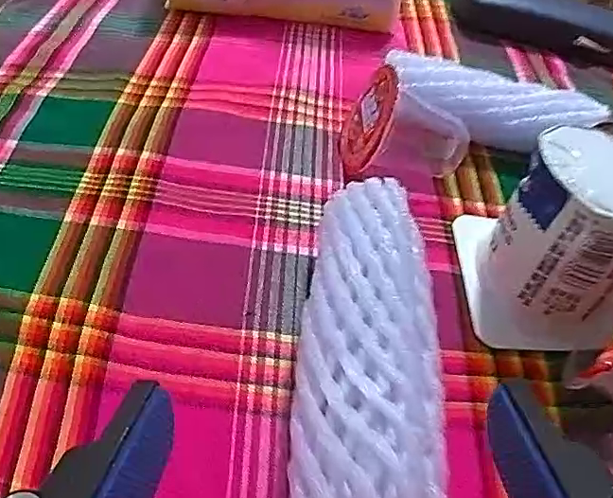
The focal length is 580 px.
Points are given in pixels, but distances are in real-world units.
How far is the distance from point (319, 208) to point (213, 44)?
0.430 ft

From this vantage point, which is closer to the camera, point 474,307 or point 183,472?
point 183,472

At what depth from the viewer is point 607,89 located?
31.9 cm

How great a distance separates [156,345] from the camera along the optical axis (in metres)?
0.17

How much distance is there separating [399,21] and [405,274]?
0.749ft

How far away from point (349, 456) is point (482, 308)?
88 mm

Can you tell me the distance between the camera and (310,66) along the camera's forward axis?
11.16 inches

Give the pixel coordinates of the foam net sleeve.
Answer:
[366,378]

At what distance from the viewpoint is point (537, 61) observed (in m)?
0.33

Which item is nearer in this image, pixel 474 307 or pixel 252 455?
pixel 252 455

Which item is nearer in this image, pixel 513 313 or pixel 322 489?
pixel 322 489

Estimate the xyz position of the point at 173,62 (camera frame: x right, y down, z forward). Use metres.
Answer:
(-0.067, -0.092, 0.275)

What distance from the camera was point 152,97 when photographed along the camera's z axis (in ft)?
0.83

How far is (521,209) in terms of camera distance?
0.17 m

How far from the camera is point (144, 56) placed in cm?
27.6

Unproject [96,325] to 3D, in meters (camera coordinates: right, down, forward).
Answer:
(-0.065, 0.023, 0.170)

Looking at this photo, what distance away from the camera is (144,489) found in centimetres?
9.9

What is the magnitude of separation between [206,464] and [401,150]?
0.15 meters
